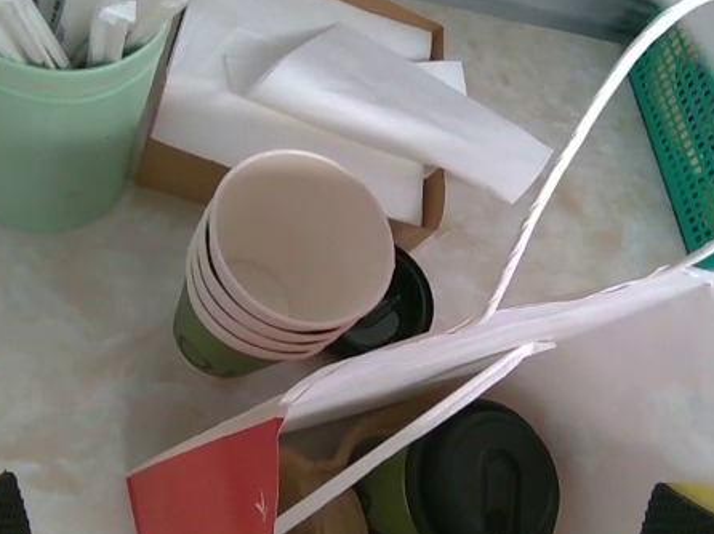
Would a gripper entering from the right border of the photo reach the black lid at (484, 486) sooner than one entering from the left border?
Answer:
yes
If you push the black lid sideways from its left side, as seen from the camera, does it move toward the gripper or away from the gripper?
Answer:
away from the gripper
